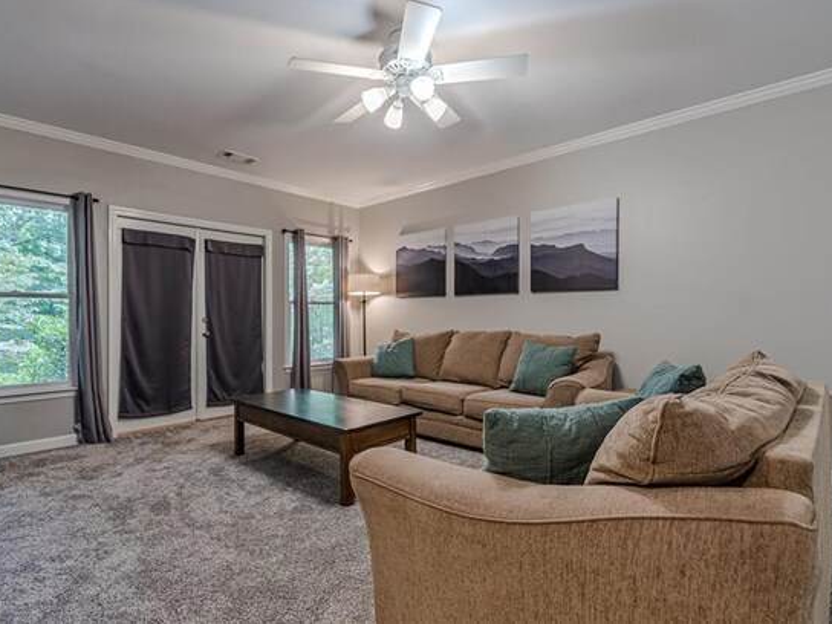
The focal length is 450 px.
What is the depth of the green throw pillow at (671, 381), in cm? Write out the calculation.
Edges: (637, 389), (706, 381)
Actual size ≈ 31.2 cm
Apparent size = √((706 - 637)² + (389 - 381)²) = 69 px
Depth = focal length · actual size / apparent size = 450 · 31.2 / 69 = 203.5 cm
